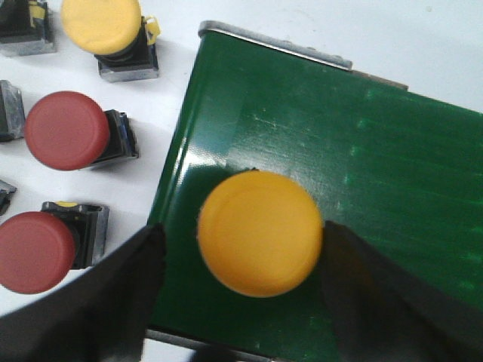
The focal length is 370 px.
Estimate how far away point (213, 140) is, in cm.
18.7
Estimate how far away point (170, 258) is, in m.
0.18
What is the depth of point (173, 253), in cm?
18.2
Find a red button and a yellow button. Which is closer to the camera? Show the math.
Red button: pixel (38, 248), depth ~ 17.3 cm
Yellow button: pixel (260, 222), depth ~ 12.2 cm
Compare the depths: 12.2 < 17.3
Closer: yellow button
